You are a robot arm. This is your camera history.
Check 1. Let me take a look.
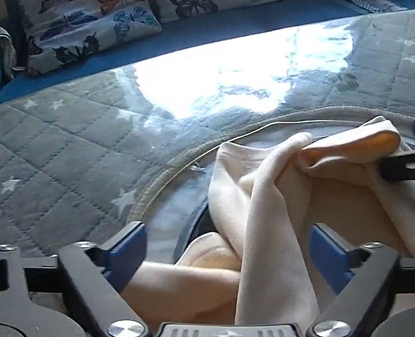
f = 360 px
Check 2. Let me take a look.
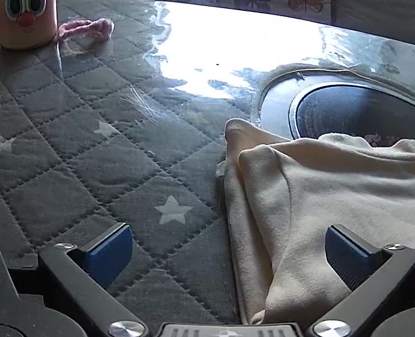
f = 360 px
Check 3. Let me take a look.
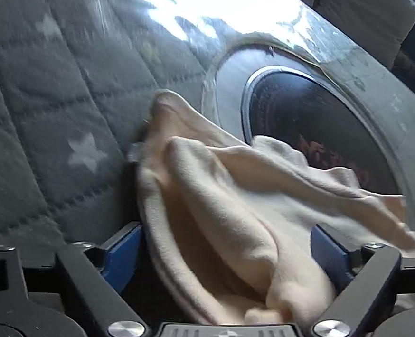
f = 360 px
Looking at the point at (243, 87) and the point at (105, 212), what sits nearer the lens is the point at (105, 212).
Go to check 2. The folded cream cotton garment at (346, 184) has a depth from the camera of 25 centimeters.
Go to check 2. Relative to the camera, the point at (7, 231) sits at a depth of 20 centimeters.
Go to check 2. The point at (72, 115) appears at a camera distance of 29 centimeters.
